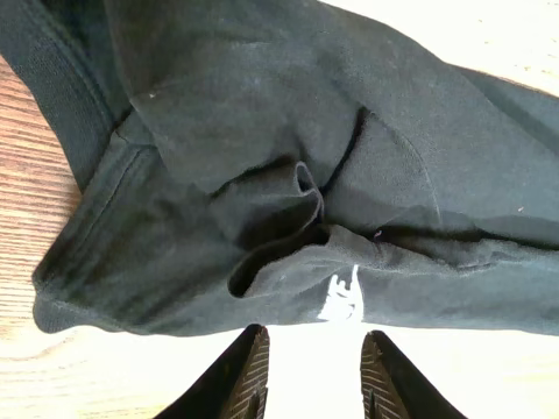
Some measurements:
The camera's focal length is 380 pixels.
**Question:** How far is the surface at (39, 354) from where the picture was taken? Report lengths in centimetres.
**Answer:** The surface at (39, 354) sits about 19.7 cm away.

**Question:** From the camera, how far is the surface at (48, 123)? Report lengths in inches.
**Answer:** That's 5.6 in.

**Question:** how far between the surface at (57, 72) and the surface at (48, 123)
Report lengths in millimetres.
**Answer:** 20 mm

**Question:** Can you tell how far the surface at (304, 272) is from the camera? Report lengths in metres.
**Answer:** The surface at (304, 272) sits about 0.177 m away.

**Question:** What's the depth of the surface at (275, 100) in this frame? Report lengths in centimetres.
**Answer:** It's about 14.3 cm away.

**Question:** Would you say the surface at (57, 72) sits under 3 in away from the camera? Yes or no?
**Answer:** No.

